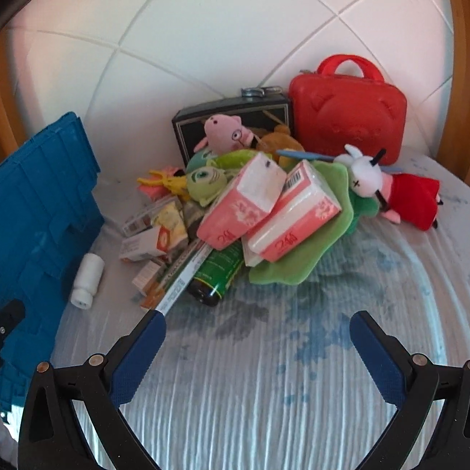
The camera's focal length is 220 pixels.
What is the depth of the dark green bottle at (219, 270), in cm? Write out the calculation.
Physical size ≈ 4.7 cm
Endpoints: (204, 261), (232, 279)
Size in pixels = √((232 - 204)² + (279 - 261)²) = 33 px
Depth = focal length × physical size / size in pixels = 220 × 4.7 / 33 = 31.3 cm
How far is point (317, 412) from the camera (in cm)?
20.6
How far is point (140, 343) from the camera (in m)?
0.080
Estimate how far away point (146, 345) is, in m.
0.084
